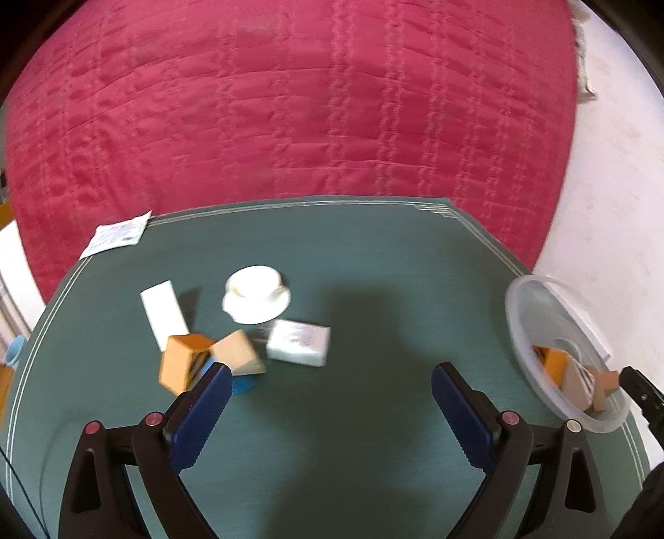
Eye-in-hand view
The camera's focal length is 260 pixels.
the spot at pixel (344, 85) depth value (cm): 34.6
the spot at pixel (251, 104) depth value (cm): 34.2
the spot at pixel (297, 190) depth value (cm): 46.1
